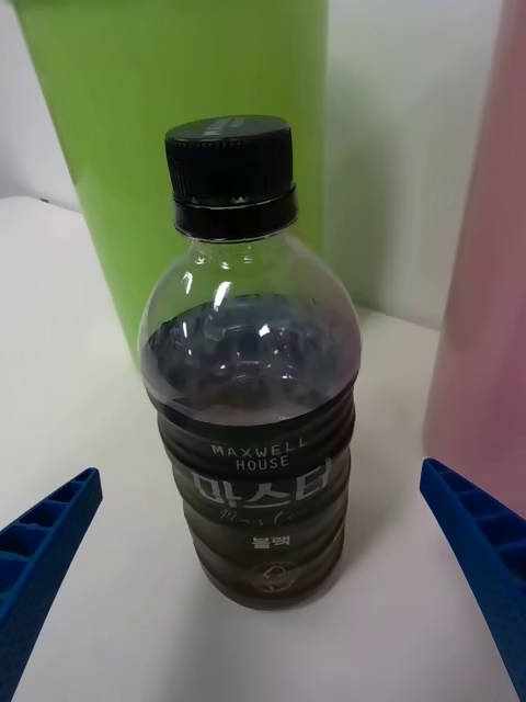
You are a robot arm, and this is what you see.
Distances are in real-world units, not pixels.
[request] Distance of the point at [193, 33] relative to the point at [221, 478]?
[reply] 16.8cm
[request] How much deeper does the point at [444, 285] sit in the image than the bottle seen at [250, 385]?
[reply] 21.5cm
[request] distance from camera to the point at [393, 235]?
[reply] 33.1cm
